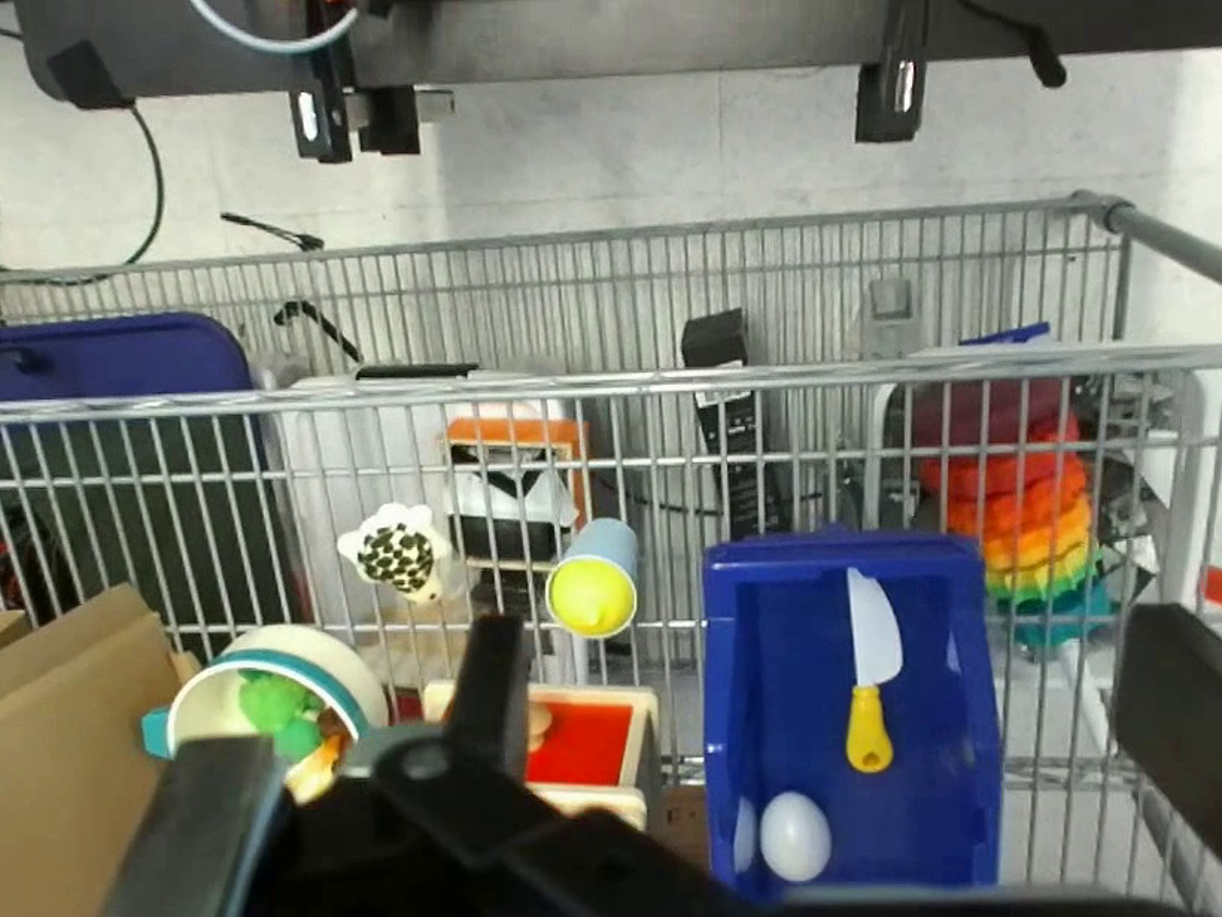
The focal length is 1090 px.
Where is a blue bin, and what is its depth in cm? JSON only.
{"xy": [929, 810], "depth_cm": 61.2}
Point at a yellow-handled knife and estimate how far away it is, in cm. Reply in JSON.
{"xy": [874, 646], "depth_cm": 62.1}
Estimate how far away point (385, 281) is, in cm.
129.8
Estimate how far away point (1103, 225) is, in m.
1.095
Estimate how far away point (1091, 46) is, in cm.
48.1
